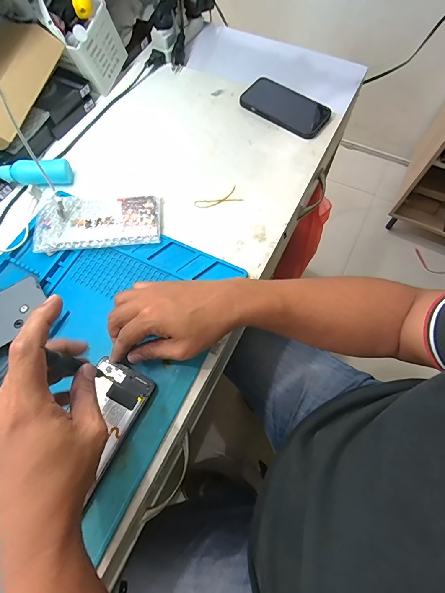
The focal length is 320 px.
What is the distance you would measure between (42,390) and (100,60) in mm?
575

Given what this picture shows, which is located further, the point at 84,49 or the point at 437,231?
the point at 437,231

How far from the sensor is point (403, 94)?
3.990 feet

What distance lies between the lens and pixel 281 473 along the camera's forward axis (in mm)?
353

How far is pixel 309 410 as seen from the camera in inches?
20.54

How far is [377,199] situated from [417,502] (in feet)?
4.550

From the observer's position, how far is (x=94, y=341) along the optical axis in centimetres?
39.8

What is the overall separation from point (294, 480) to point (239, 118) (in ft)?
1.816

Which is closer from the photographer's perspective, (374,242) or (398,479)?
(398,479)

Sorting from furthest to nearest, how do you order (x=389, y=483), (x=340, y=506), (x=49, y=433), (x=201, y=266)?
(x=201, y=266) > (x=340, y=506) > (x=389, y=483) > (x=49, y=433)

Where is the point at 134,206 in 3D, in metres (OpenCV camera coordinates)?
(-0.128, -0.131, 0.462)

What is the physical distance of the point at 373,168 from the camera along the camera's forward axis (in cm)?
140.7

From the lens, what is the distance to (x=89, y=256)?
44.8cm

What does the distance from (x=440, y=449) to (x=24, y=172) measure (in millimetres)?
598

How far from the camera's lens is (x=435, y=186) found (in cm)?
107.4

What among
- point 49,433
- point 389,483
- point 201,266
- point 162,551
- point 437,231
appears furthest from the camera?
point 437,231

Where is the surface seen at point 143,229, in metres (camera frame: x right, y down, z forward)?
(-0.111, -0.095, 0.445)

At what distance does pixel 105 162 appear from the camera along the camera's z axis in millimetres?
519

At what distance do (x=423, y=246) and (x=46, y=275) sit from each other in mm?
1328

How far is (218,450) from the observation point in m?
1.013

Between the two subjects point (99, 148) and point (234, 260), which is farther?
point (99, 148)

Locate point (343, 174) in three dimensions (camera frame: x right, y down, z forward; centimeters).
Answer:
(52.8, -53.2, 138.3)

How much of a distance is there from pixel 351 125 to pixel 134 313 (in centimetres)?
143.5
